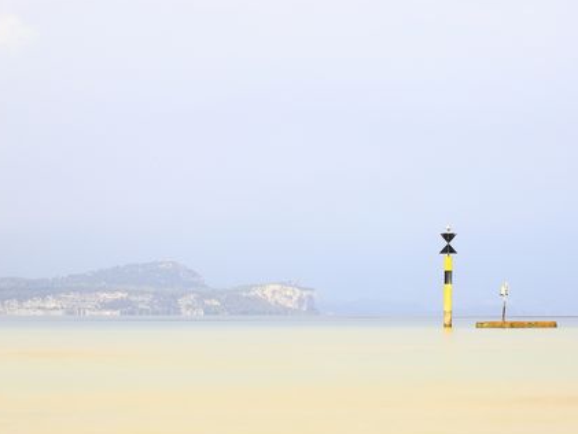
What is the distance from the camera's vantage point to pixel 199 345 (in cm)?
7269

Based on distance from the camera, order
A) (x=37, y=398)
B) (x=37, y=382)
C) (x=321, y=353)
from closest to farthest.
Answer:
1. (x=37, y=398)
2. (x=37, y=382)
3. (x=321, y=353)

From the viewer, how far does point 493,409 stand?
29610 millimetres

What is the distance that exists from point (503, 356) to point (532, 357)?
1783mm

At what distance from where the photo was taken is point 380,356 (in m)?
56.7

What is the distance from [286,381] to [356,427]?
1444cm

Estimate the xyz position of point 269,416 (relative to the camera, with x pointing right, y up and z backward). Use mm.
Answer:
(-337, -3508, -27473)

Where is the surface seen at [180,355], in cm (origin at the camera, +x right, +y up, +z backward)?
(-404, -514, -5828)

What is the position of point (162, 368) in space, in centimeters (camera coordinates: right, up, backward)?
(-371, -446, -4599)

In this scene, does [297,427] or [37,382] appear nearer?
[297,427]

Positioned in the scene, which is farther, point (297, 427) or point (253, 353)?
point (253, 353)

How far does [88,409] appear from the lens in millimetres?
28798

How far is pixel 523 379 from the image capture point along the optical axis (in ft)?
130

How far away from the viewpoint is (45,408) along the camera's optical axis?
29.0 meters

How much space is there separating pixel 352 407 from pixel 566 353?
3133 centimetres

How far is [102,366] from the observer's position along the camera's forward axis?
48226 millimetres

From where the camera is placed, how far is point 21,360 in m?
52.8

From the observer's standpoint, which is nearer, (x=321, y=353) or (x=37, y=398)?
(x=37, y=398)

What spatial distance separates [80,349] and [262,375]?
25075 millimetres

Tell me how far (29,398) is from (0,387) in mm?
4578

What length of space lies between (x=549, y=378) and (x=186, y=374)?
977 cm

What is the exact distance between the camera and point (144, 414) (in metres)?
27.9

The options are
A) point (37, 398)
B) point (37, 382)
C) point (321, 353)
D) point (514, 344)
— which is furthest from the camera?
point (514, 344)
